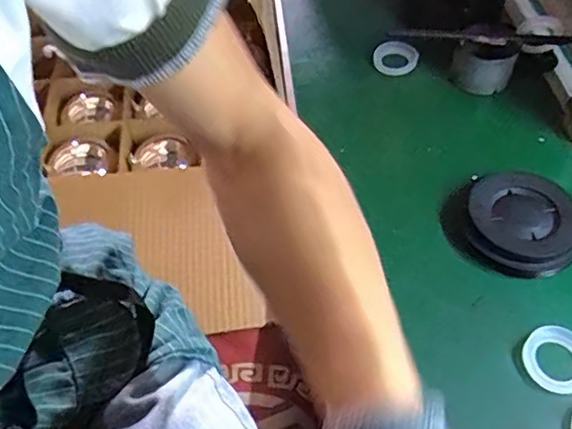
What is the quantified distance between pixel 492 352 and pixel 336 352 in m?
0.303

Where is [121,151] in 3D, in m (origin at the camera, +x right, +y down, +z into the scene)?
(-0.223, -0.085, 0.745)

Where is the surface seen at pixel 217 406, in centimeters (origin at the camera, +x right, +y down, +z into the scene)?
(-4.9, 14.0, 39.4)

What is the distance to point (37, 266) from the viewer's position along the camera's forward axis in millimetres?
351

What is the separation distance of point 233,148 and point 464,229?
0.321 meters

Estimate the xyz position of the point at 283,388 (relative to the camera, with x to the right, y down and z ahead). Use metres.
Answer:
(-0.002, 0.174, 0.542)

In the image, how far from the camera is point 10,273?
0.332 meters

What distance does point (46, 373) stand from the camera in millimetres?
346

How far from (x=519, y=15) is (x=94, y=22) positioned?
0.740 meters

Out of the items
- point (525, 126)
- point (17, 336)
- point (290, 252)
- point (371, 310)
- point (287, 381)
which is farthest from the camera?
point (525, 126)

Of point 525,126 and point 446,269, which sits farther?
point 525,126

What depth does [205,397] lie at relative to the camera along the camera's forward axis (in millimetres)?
399

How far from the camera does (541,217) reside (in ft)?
1.798

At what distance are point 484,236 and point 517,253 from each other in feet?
0.112

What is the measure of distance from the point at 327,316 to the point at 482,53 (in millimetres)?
517

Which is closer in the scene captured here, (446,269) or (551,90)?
(446,269)

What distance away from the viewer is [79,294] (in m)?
0.390

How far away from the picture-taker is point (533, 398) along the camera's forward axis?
1.520ft

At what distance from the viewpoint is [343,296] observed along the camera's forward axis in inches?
9.81

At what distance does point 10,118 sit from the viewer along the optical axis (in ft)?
0.718

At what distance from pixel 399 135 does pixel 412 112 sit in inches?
1.42

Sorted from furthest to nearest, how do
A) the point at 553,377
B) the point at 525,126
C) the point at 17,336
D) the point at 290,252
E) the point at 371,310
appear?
1. the point at 525,126
2. the point at 553,377
3. the point at 17,336
4. the point at 290,252
5. the point at 371,310

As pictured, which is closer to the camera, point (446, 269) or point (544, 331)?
point (544, 331)
